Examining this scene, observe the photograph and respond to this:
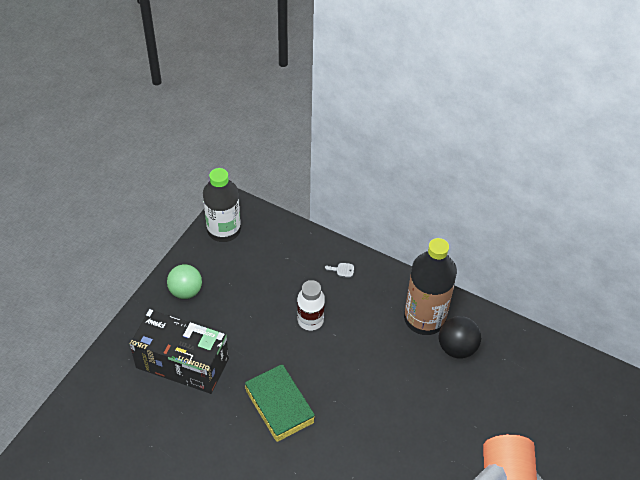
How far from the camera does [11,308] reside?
7.610ft

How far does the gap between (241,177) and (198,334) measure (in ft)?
3.871

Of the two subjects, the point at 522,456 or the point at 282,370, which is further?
the point at 282,370

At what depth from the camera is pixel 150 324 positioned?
4.806ft

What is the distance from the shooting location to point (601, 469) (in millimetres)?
1414

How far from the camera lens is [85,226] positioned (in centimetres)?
247.9

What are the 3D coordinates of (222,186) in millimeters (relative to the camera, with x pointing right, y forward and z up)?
(-160, 1566, 88)

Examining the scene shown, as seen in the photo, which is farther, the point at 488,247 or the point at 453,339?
the point at 488,247

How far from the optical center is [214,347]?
56.78 inches

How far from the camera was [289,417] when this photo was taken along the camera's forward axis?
4.683 ft

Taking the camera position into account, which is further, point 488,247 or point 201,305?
point 488,247

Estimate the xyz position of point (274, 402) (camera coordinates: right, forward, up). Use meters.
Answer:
(-0.069, 1.442, -0.245)

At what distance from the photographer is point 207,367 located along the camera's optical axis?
1421 mm

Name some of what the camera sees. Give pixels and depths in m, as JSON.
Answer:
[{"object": "box", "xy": [180, 351], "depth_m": 1.437}, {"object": "ball", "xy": [184, 281], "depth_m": 1.543}]

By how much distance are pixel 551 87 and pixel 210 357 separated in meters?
0.753

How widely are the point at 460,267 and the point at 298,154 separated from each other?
2.273 ft

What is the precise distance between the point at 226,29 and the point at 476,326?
68.88 inches

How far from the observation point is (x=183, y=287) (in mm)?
1544
